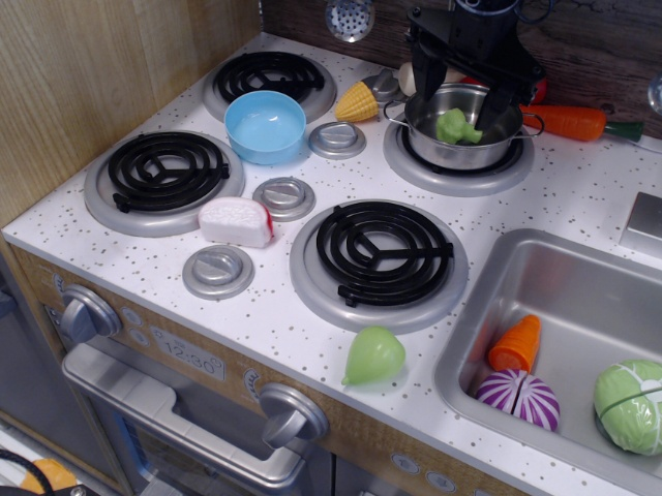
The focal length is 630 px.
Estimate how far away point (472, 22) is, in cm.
39.3
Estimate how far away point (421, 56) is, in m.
0.45
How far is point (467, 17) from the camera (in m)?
0.39
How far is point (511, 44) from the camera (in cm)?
42.0
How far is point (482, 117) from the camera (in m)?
0.46
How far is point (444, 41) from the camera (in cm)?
42.5
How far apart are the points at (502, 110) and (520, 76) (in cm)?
3.2
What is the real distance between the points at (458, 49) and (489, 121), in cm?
6.2
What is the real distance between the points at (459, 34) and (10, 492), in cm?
35.7
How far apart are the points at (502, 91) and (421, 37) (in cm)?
7.0
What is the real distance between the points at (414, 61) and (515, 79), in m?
0.07
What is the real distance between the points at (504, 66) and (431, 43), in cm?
5.7
